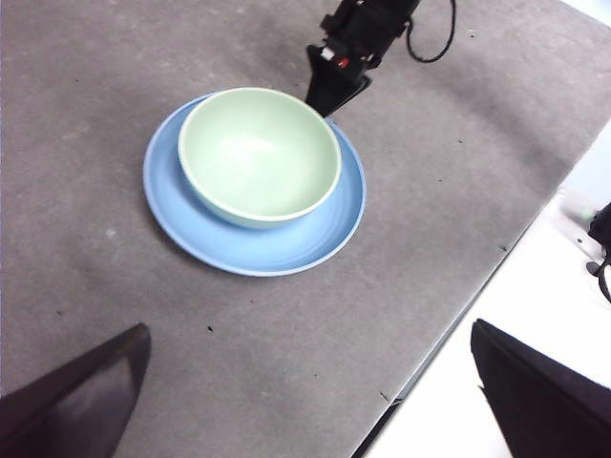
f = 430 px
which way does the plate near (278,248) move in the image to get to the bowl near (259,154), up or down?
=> up
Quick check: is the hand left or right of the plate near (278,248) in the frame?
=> right
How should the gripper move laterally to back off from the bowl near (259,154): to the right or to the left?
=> right
